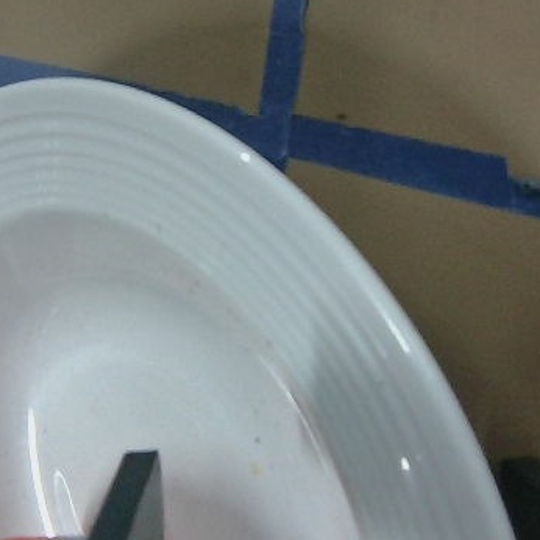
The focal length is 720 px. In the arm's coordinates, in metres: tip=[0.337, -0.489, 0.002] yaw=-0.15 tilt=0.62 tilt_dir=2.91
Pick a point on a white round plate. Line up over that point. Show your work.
White round plate: pixel (91, 283)
Going straight down, the gripper lands at: (331, 483)
Gap right in the image ≈ -0.064 m
Gap up in the image ≈ 0.041 m
Image right, in the arm's axes = (cos(yaw), sin(yaw)) = (cos(-0.15), sin(-0.15)) = (0.989, -0.149)
Image up, in the arm's axes = (-sin(yaw), cos(yaw)) = (0.149, 0.989)
Move = gap right × image right + gap up × image up = -0.064 × (0.989, -0.149) + 0.041 × (0.149, 0.989) = (-0.057, 0.050) m
Goal = tip + move = (0.337, -0.489) + (-0.057, 0.050) = (0.280, -0.439) m
Length of the move = √((-0.057)² + 0.050²) = 0.076 m
Lined up to begin with (within 0.02 m)? 0.076 ≥ 0.02, so no
